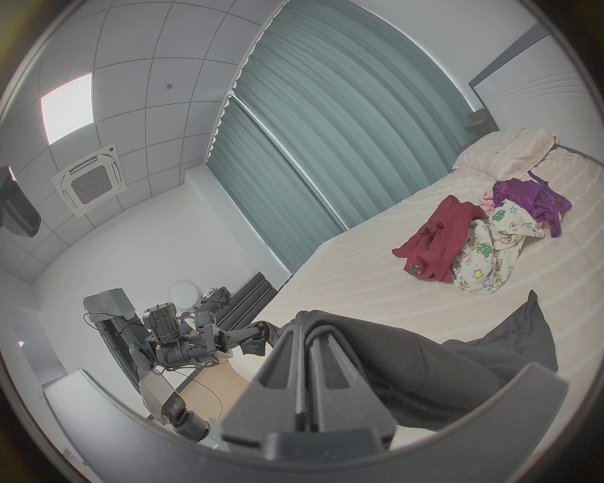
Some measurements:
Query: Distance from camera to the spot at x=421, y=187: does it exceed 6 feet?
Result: no
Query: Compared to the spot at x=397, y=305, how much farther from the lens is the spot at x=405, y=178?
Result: The spot at x=405, y=178 is 3.0 feet farther back.
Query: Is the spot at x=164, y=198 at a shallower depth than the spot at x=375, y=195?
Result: no
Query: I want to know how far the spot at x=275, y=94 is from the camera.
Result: The spot at x=275, y=94 sits about 4.9 feet away.
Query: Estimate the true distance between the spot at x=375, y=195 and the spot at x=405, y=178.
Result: Around 1.1 feet, point to point.
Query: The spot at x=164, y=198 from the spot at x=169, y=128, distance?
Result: About 4.7 feet, straight-line.
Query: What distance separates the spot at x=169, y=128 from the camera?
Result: About 5.1 feet.
